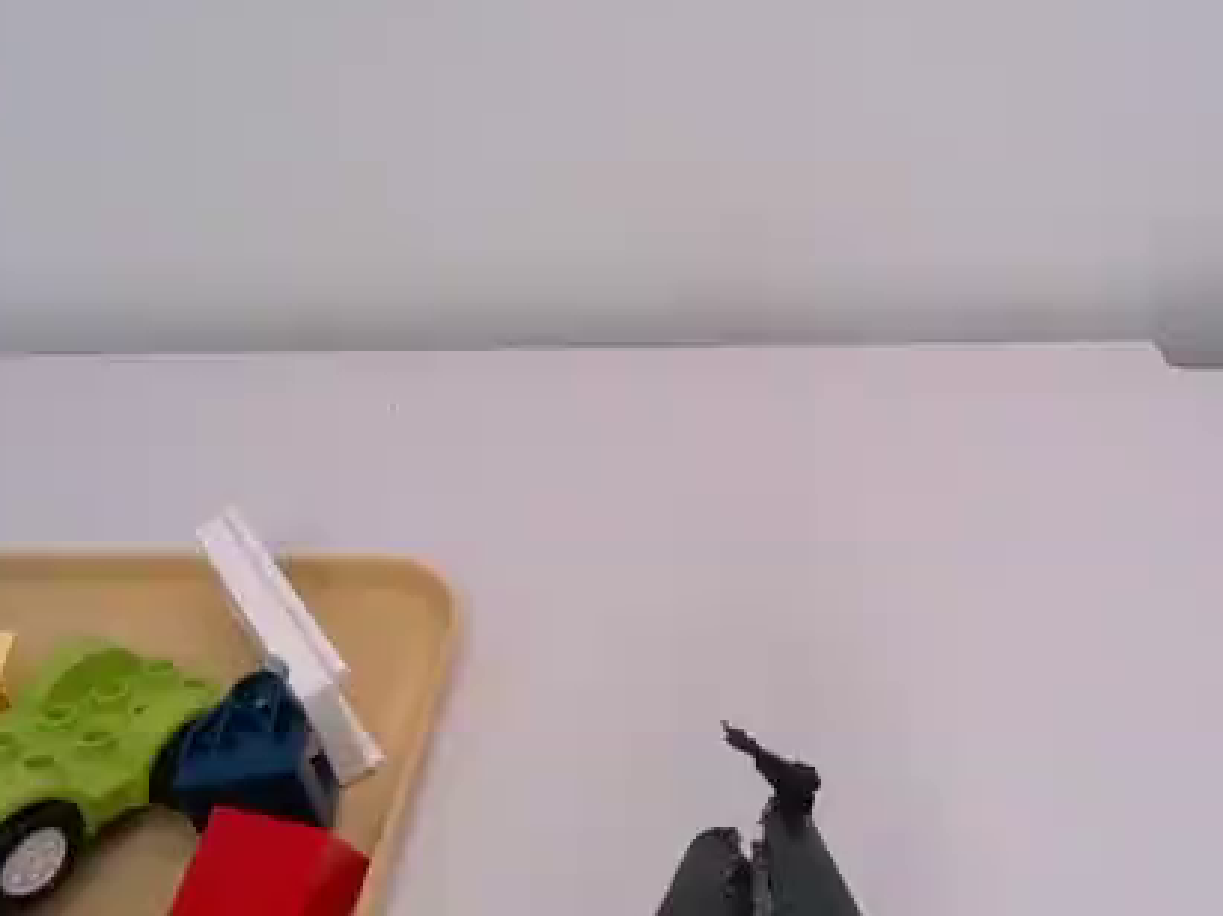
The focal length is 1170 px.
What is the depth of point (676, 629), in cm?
39.6
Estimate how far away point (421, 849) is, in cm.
31.9
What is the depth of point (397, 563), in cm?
40.3
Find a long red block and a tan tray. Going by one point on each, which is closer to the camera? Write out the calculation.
Long red block: at (275, 884), depth ~ 27.6 cm
Tan tray: at (385, 611), depth ~ 39.8 cm
Compare the depths: 27.6 < 39.8
Answer: long red block
